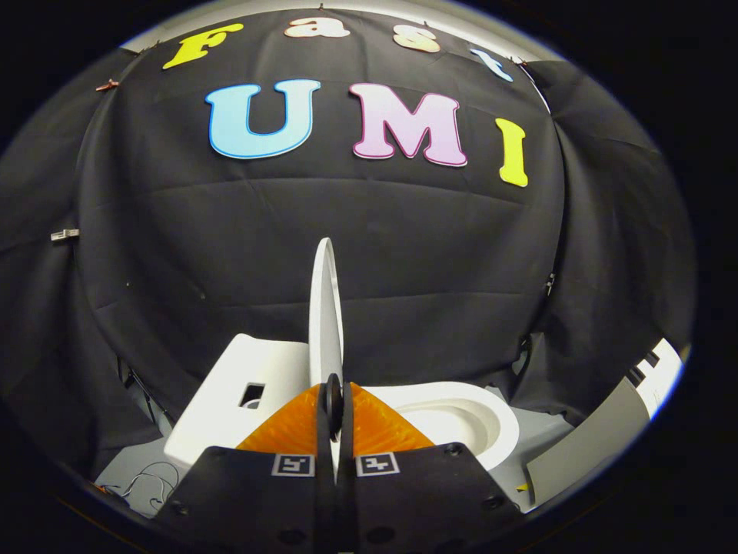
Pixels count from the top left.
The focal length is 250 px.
Operator: Is the spot at pixel (517, 333) less than 60 centimetres from the camera? Answer in JSON.
Robot: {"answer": false}
Operator: For this image, determine the depth of the spot at pixel (154, 375). Use centimetres. Answer in JSON.
Robot: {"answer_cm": 68.3}
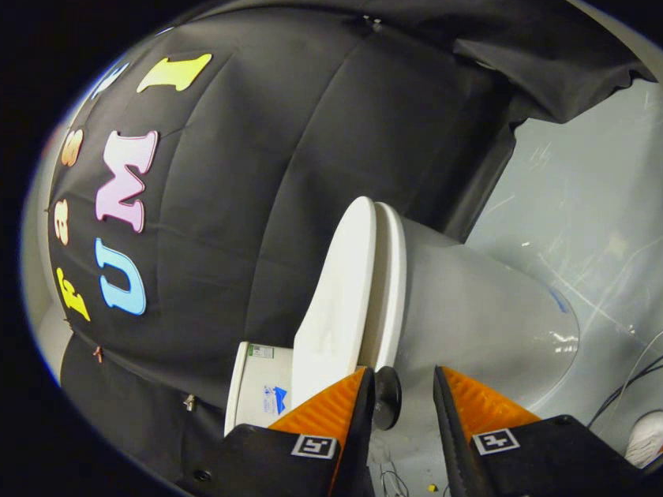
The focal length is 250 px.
Operator: Is the spot at pixel (493, 405) less than 4 centimetres from the camera? Answer in JSON.
Robot: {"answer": false}
Operator: For this image, determine the depth of the spot at pixel (575, 257). Use centimetres. Answer in JSON.
Robot: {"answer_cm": 42.3}
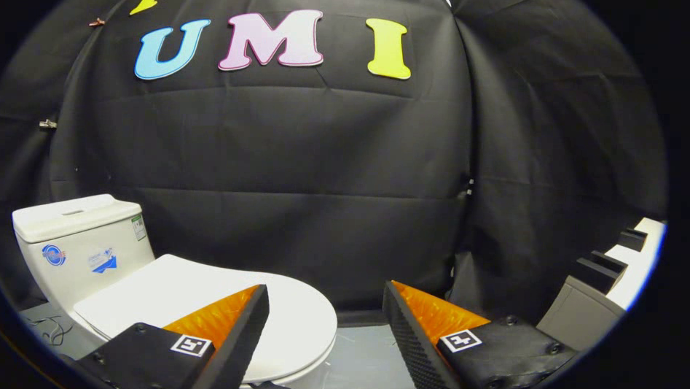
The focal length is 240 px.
Operator: Is the spot at pixel (331, 103) less than 100 centimetres from the camera? Answer in JSON.
Robot: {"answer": true}
Operator: For this image, determine the depth of the black cloth wall seen at (305, 156). Use centimetres. Answer in JSON.
Robot: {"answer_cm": 77.0}
